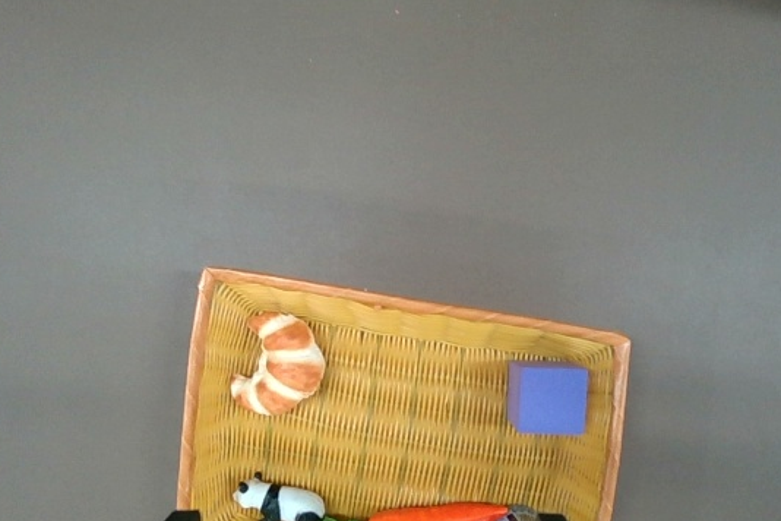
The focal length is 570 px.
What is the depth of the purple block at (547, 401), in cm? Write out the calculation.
Physical span ≈ 6.4 cm
Edges: (547, 362), (547, 433)
Span in the image = 433 - 362 = 71 px
Depth = focal length * physical span / span in the image = 570 * 6.4 / 71 = 51.4 cm
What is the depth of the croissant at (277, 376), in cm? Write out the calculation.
Physical span ≈ 9.5 cm
Edges: (267, 414), (293, 316)
Span in the image = sqrt((293 - 267)^2 + (414 - 316)^2) = 101 px
Depth = focal length * physical span / span in the image = 570 * 9.5 / 101 = 53.6 cm
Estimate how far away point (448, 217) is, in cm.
56.9
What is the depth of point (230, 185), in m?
0.57
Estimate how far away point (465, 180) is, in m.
0.57
